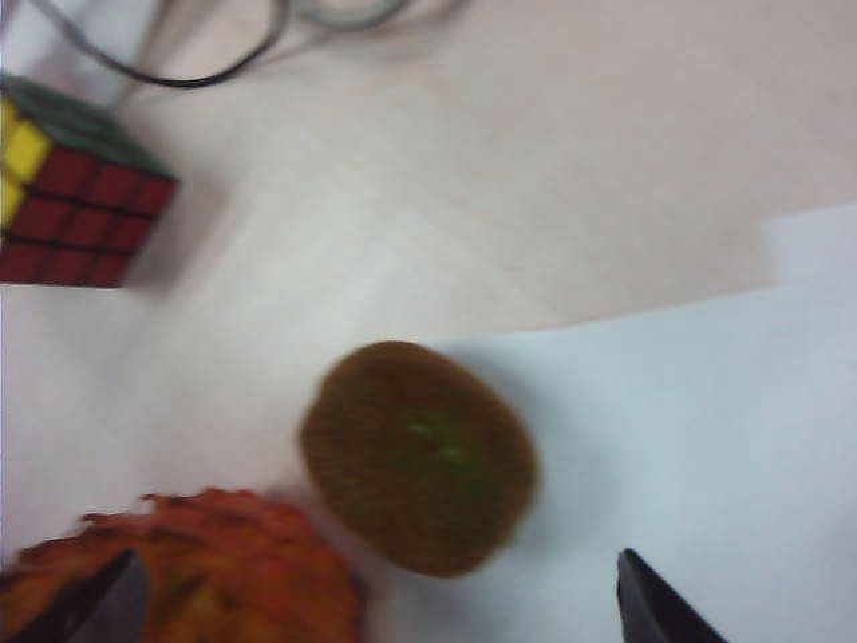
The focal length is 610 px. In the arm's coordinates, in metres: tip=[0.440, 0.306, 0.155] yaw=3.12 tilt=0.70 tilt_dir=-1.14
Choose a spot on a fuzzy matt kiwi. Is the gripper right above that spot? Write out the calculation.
Fuzzy matt kiwi: at (421, 456)
Spot straight below the gripper: (493, 481)
Gap right in the image ≈ -0.019 m
Gap up in the image ≈ 0.007 m
Image right, in the arm's axes = (cos(yaw), sin(yaw)) = (cos(3.12), sin(3.12)) = (-1.000, 0.022)
Image up, in the arm's axes = (-sin(yaw), cos(yaw)) = (-0.022, -1.000)
Move = gap right × image right + gap up × image up = -0.019 × (-1.000, 0.022) + 0.007 × (-0.022, -1.000) = (0.019, -0.007) m
Goal = tip + move = (0.440, 0.306) + (0.019, -0.007) = (0.459, 0.299) m
Distance to move = √(0.019² + (-0.007)²) = 0.02025 m
Lined up (within 0.02 m)? 0.02025 ≥ 0.02, so no
